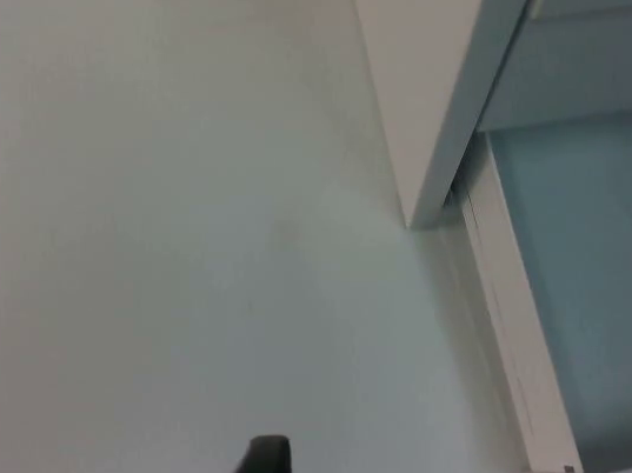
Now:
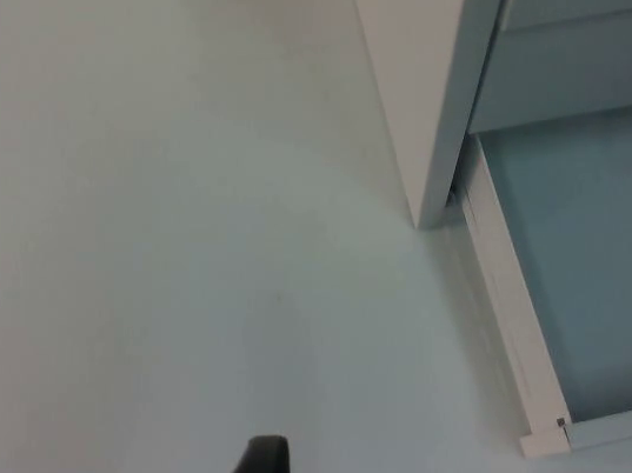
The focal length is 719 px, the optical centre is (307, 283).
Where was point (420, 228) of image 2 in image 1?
[413, 228]
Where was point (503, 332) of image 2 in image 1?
[502, 352]
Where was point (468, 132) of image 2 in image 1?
[478, 129]
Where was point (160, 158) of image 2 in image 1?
[118, 137]
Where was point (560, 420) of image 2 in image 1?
[569, 468]
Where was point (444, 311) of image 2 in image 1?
[437, 325]
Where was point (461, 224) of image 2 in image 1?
[459, 227]
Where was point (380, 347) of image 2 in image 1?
[365, 366]
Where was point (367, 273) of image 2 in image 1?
[352, 279]
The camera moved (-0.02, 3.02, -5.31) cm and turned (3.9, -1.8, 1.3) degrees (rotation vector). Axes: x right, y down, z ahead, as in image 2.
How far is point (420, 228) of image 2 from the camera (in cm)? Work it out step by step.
In image 1: (413, 228)
Lens distortion: small
With the camera's turn undone = (413, 228) rotated by (-3.9, 1.8, -1.3) degrees = (435, 274)
Shift in y = 274 - 228 = 46 px
Pixels from centre = 274 - 283 = -9 px
Depth = (focal length × move down - pixels from centre × move ahead) / shift = (719 × 3.02 - (-9) × (-5.31)) / 46 = (2171.38 - 47.79) / 46 = 2123.59 / 46 = 46.2 cm
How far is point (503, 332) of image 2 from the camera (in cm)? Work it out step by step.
In image 1: (502, 352)
Lens distortion: small
With the camera's turn undone = (502, 352) rotated by (-3.9, 1.8, -1.3) degrees = (530, 398)
Shift in y = 398 - 332 = 66 px
Pixels from centre = 398 - 283 = 115 px
Depth = (focal length × move down - pixels from centre × move ahead) / shift = (719 × 3.02 - 115 × (-5.31)) / 66 = (2171.38 - (-610.65)) / 66 = 2782.03 / 66 = 42.2 cm
